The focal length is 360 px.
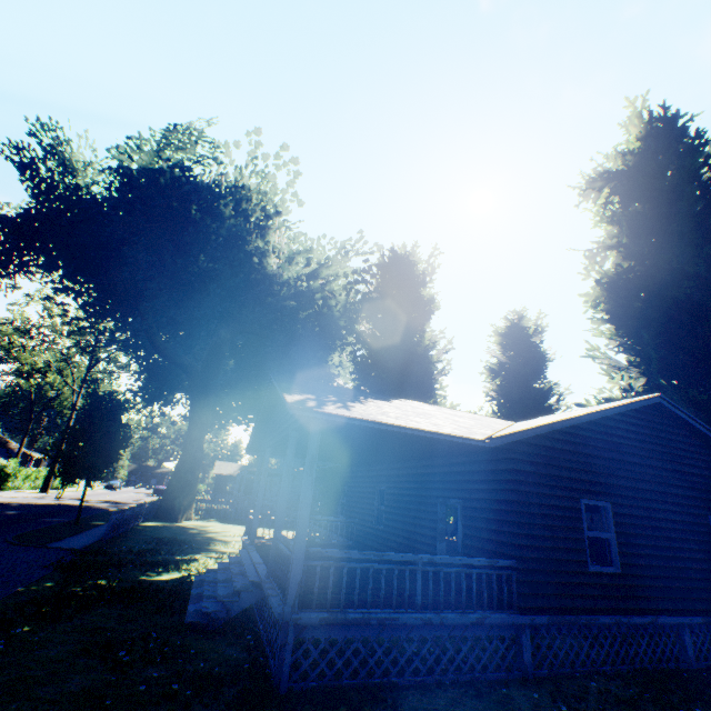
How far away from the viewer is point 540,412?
23750 mm

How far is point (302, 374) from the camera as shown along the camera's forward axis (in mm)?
28297

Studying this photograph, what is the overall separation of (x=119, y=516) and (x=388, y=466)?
13.6 metres

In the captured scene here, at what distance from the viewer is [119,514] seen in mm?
17375

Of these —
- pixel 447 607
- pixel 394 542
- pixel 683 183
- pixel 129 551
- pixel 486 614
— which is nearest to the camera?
pixel 486 614

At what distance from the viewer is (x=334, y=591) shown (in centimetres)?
809

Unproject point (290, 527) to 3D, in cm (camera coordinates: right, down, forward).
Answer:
(-578, 1527, 3162)

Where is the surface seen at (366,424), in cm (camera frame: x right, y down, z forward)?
(21, 138, 707)

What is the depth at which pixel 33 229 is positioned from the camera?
80.3 ft

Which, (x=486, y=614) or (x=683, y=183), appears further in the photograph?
(x=683, y=183)

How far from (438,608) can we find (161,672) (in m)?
5.30

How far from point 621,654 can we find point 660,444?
578 centimetres

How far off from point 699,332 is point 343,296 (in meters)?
17.5

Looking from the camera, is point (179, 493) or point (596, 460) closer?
point (596, 460)

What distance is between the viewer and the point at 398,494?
13.5 metres

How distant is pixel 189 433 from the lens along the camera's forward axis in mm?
29906

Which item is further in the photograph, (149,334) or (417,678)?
(149,334)

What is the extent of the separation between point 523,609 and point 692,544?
6.22 m

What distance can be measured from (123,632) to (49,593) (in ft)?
11.5

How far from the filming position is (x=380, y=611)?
21.7 feet

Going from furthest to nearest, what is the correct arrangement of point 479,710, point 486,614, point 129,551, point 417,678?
point 129,551 → point 486,614 → point 417,678 → point 479,710

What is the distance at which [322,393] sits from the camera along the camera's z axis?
31.7 feet

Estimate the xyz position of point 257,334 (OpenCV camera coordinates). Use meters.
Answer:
(-7.84, -1.64, 28.36)
